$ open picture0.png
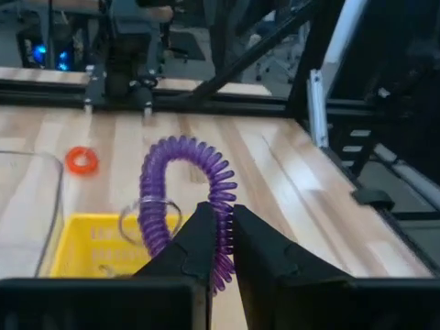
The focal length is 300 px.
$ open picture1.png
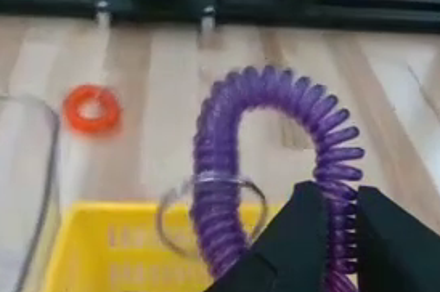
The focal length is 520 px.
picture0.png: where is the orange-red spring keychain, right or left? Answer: Left
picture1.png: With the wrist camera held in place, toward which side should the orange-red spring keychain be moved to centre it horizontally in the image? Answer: Right
